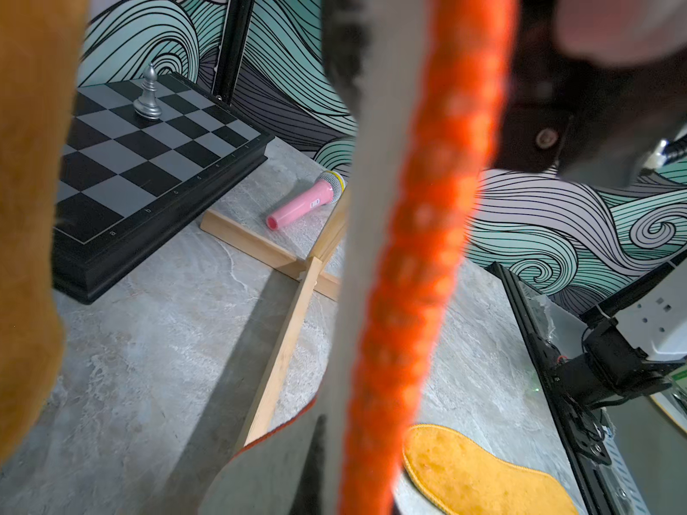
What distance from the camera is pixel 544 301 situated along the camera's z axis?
0.689 meters

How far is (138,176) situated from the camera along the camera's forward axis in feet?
0.933

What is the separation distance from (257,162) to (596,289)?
84.2cm

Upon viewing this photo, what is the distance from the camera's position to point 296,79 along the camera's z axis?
23.03 inches

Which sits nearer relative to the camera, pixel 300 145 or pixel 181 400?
pixel 181 400

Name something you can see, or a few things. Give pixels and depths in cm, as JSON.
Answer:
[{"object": "pink toy microphone", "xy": [305, 200], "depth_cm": 43.4}, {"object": "chessboard", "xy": [147, 170], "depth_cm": 29.6}]

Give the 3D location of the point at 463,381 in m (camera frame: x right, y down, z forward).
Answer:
(0.160, 0.155, 0.385)

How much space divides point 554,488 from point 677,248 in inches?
25.09

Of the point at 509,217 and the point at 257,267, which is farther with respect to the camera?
the point at 509,217

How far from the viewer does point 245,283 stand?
316mm

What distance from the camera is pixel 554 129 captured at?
11.4 cm

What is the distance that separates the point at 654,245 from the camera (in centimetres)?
64.9

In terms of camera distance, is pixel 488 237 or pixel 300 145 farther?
pixel 488 237

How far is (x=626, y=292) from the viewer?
707 millimetres

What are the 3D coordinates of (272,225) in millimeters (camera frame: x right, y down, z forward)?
(-96, -39, 388)

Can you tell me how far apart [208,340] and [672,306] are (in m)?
0.538

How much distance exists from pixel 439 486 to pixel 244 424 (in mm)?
190

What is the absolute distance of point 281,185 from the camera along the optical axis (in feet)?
1.562
